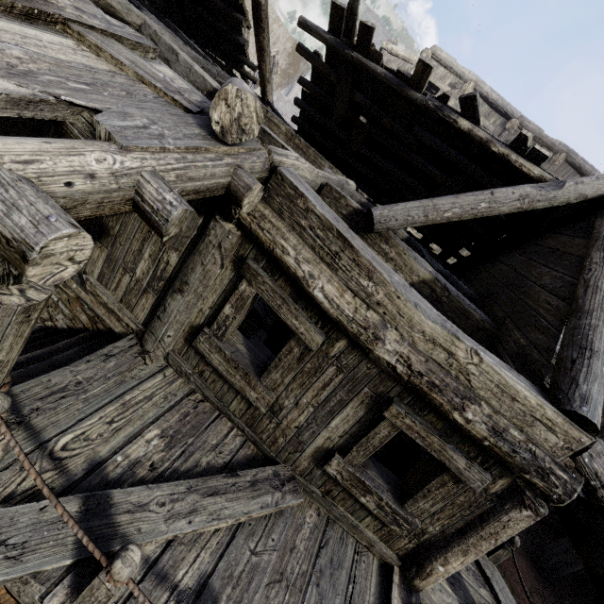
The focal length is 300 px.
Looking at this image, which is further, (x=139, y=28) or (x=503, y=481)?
(x=139, y=28)

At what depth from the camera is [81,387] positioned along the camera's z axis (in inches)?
137

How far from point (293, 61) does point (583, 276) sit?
26472 millimetres

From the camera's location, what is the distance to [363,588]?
3.79 metres

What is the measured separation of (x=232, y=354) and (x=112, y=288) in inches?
80.1

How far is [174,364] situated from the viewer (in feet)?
14.3

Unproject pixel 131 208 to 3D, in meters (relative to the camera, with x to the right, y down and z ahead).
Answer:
(-1.18, -0.65, 2.09)

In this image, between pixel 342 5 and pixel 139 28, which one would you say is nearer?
pixel 139 28

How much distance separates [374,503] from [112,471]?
309 centimetres

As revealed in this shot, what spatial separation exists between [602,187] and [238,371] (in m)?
7.07

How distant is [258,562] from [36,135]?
598cm

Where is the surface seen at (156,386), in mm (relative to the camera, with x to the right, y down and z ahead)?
(-1954, 1132, 4047)

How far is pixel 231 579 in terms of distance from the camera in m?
3.05

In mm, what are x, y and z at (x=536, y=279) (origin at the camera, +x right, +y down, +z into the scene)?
(4402, -416, 5668)

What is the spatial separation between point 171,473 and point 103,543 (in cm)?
84

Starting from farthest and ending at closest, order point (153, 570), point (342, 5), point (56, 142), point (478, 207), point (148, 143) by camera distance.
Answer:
1. point (342, 5)
2. point (478, 207)
3. point (153, 570)
4. point (148, 143)
5. point (56, 142)

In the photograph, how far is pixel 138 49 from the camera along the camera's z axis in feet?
10.2

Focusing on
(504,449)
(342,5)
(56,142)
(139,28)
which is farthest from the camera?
(342,5)

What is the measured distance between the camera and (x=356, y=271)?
330cm

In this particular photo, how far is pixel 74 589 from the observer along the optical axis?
2416 mm

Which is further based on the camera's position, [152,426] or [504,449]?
[152,426]

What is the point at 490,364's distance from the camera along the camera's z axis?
3.14m

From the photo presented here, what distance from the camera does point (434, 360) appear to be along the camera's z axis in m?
3.28
